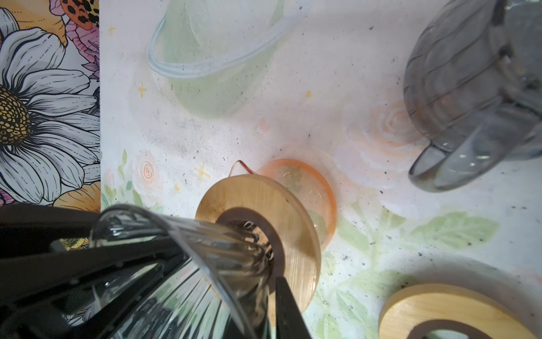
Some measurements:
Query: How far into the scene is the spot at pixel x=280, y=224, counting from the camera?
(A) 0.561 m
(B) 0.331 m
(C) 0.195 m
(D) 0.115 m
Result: (D) 0.115 m
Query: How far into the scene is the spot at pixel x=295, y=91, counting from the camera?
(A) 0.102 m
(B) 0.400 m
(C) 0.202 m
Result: (C) 0.202 m
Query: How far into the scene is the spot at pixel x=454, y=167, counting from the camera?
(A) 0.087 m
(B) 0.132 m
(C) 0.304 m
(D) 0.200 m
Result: (A) 0.087 m
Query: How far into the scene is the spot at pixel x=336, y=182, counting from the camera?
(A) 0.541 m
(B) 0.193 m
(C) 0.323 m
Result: (B) 0.193 m
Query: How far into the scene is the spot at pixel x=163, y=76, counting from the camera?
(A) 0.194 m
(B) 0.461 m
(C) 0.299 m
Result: (C) 0.299 m
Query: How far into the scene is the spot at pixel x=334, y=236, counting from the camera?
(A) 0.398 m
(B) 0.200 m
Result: (B) 0.200 m
